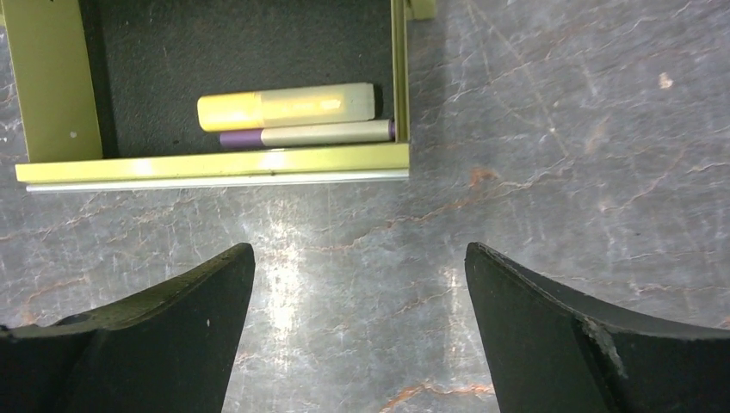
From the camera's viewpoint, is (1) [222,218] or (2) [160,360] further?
(1) [222,218]

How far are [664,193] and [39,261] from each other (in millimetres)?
473

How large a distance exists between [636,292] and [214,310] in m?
0.258

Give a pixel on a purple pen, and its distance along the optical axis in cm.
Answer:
[306, 134], 24.4 cm

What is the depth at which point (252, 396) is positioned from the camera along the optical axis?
0.286m

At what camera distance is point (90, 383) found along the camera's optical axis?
0.061 meters

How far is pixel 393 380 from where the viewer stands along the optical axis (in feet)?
0.878

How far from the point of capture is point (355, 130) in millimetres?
240

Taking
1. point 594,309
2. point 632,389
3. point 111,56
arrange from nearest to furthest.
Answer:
point 632,389
point 594,309
point 111,56

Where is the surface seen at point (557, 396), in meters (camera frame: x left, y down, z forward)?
(-0.042, 0.041, 0.080)

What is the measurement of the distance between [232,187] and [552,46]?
0.790 ft

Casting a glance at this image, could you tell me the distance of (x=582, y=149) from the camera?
240 millimetres

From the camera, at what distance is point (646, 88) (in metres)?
0.232

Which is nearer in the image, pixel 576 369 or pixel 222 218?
pixel 576 369

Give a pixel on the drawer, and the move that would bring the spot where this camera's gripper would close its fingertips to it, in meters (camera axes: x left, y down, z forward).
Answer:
(215, 163), offset (0.081, -0.041, 0.057)

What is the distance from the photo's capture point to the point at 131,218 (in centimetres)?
29.5

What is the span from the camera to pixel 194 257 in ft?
0.943

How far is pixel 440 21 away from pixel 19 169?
284mm

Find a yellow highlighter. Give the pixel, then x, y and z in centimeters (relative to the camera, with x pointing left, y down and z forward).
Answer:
(283, 107), at (5.1, -6.4, 23.9)

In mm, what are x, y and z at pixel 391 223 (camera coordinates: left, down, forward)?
(-20, 11, 262)
